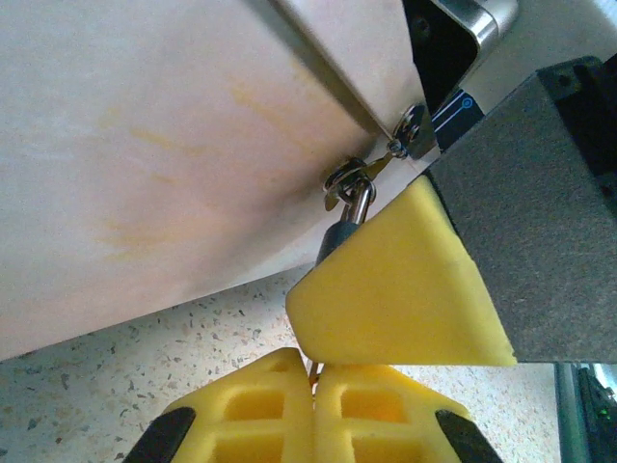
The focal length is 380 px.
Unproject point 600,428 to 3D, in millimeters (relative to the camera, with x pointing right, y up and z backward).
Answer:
(286, -194, -365)

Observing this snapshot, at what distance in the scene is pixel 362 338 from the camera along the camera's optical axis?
0.231 ft

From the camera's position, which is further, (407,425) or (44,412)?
(44,412)

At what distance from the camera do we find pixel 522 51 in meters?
0.11

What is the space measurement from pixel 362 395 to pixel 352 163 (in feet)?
0.19

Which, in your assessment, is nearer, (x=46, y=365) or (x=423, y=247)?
(x=423, y=247)

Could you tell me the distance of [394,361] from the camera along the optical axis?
0.07m

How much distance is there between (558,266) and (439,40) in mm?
84

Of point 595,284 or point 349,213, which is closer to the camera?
point 595,284

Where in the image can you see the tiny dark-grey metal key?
(313, 370)

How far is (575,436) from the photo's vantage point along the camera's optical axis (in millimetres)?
338

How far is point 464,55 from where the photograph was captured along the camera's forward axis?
0.376 feet

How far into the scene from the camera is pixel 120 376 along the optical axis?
0.425ft

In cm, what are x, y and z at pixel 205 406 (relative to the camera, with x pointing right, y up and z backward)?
(-1.8, -3.0, -6.5)

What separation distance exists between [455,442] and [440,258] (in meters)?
0.03

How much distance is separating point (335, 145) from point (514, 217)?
0.135ft

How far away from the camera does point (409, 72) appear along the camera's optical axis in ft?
0.25

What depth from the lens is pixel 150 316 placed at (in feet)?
0.49
